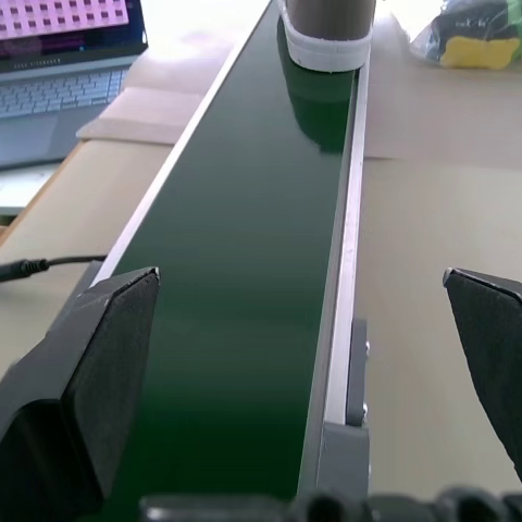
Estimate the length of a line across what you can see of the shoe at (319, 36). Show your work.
True size ≈ 5.4 cm
Edges: (286, 36), (370, 36)
Apparent size = 370 - 286 = 84 px
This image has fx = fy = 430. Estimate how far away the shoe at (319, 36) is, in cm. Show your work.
Distance = focal length × true size / apparent size = 430 × 5.4 / 84 = 27.6 cm
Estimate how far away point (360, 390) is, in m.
0.122
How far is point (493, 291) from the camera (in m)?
0.087
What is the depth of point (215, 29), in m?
0.479
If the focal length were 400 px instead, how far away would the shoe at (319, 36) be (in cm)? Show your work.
Distance = focal length × true size / apparent size = 400 × 5.4 / 84 = 25.7 cm
